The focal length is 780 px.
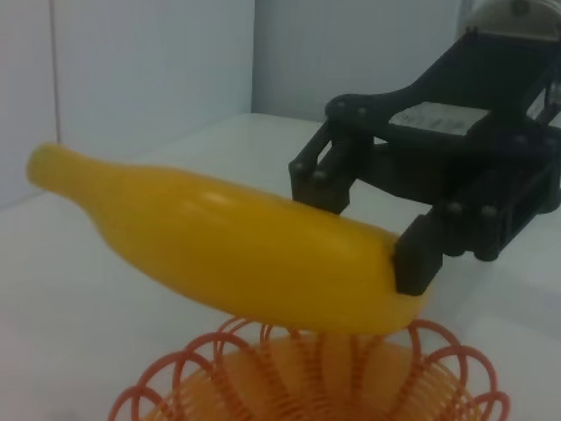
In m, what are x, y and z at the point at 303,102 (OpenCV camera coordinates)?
(0.027, -0.129, 0.938)

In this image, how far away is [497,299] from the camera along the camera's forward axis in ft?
1.645

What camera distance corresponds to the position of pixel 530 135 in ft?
0.948

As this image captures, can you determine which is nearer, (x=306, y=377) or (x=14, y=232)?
(x=306, y=377)

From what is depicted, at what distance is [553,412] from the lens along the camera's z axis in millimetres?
388

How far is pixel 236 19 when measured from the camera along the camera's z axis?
872mm

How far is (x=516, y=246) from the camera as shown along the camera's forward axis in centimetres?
58.5

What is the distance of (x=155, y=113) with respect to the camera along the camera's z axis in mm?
759

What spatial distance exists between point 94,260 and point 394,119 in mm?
280

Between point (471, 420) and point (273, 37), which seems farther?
point (273, 37)

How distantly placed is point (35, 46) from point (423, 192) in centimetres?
38.1

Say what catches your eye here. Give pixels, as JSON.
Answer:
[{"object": "banana", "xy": [230, 242]}]

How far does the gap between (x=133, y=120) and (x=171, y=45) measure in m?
0.088

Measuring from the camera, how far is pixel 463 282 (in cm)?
52.2

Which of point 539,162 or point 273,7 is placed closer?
point 539,162

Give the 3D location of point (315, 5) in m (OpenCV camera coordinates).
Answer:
(0.040, -0.233, 0.896)

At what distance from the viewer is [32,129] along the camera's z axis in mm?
605

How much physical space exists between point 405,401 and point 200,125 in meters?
0.545
